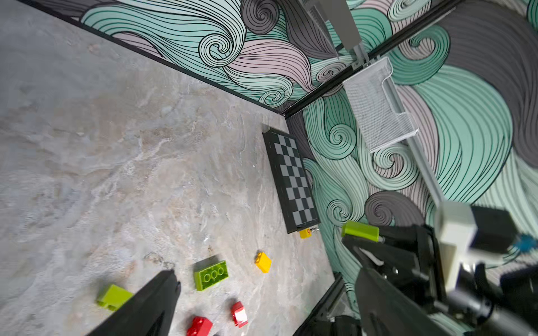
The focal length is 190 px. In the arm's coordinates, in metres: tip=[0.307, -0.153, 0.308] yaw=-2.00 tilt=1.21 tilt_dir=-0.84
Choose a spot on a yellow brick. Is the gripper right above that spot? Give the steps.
Yellow brick: pixel (262, 263)
Going straight down, the gripper lands at: (121, 291)
Offset right in the picture ≈ 0.298 m
Offset up in the picture ≈ 0.065 m
Picture right, in the arm's axes = (cos(yaw), sin(yaw)) = (cos(-2.00), sin(-2.00)) = (-0.416, -0.909)
Picture up, in the arm's axes = (-sin(yaw), cos(yaw)) = (0.909, -0.416)
Move = offset right × picture right + offset up × picture up = 0.298 × (-0.416, -0.909) + 0.065 × (0.909, -0.416) = (-0.065, -0.298) m
Goal = tip + move = (0.307, -0.153) + (-0.065, -0.298) = (0.242, -0.451) m
Length of the move = √((-0.065)² + (-0.298)²) = 0.305 m
Lined up (within 0.02 m)? 0.305 ≥ 0.02, so no
